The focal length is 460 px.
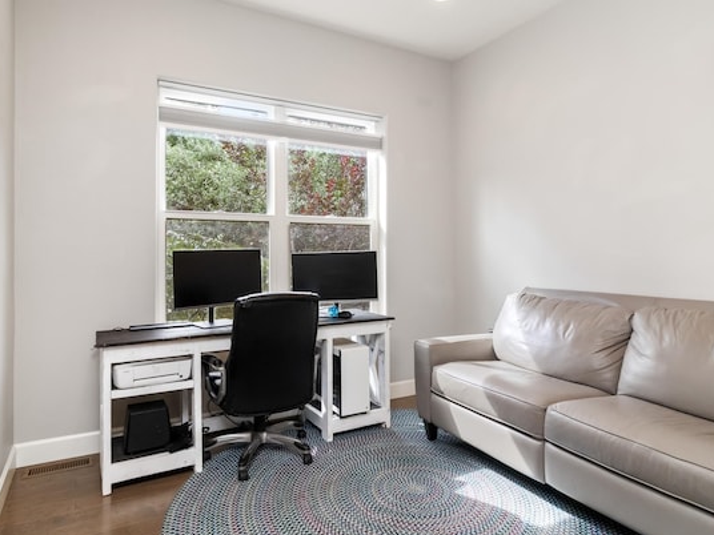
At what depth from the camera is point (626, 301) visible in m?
2.69

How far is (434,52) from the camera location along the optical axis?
155 inches

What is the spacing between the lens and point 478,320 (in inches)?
153

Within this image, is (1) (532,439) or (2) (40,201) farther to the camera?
(2) (40,201)

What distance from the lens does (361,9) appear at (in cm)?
325

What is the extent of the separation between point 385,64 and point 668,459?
330 centimetres

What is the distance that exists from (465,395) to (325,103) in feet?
7.72

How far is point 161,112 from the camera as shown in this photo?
2.96 m

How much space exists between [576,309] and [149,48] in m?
3.08

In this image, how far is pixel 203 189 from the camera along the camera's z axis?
3177 mm

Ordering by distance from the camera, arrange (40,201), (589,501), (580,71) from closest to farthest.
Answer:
1. (589,501)
2. (40,201)
3. (580,71)

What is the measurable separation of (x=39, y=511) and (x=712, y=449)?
2.82 meters

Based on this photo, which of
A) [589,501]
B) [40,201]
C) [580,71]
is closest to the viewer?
[589,501]

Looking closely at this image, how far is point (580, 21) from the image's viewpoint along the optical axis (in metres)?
3.10

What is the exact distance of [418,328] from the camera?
395cm

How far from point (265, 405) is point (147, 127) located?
1.88 meters

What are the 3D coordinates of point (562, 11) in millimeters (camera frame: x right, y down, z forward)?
(1396, -1742, 3205)

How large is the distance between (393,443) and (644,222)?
2010mm

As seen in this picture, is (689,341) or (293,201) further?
(293,201)

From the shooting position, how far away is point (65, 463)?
2.59m

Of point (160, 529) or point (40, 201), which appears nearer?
point (160, 529)

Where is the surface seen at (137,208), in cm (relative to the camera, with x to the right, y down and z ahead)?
(-138, -37, 287)

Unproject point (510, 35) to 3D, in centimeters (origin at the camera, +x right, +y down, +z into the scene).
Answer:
(117, -177, 358)
